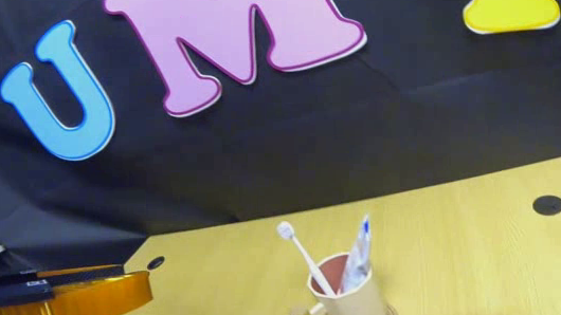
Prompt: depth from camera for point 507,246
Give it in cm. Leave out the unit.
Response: 39.2

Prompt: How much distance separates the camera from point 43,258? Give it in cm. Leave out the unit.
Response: 86.5

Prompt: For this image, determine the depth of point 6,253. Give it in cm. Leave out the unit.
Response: 82.0

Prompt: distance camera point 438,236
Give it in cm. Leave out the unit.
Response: 48.4

